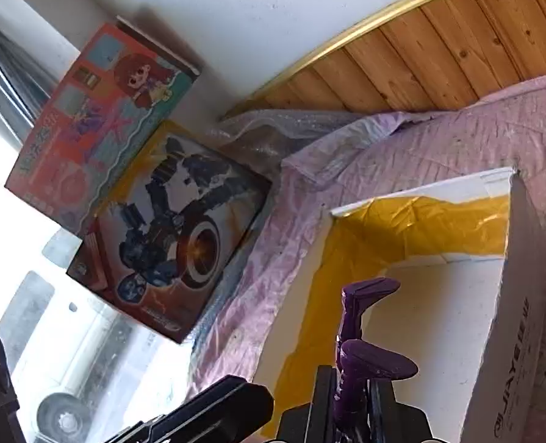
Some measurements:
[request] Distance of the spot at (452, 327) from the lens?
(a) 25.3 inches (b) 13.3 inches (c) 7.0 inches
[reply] b
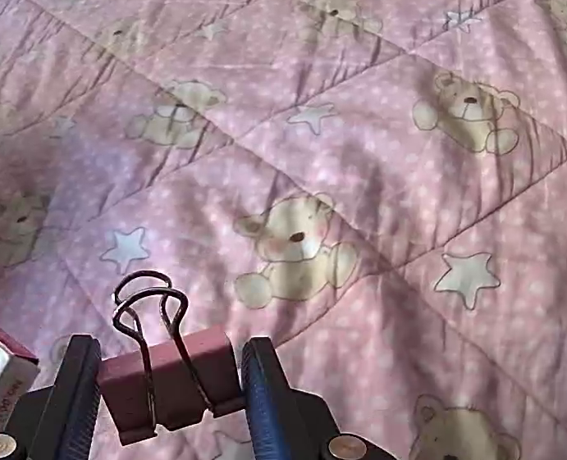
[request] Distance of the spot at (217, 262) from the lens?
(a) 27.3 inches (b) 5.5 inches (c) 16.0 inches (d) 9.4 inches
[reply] d
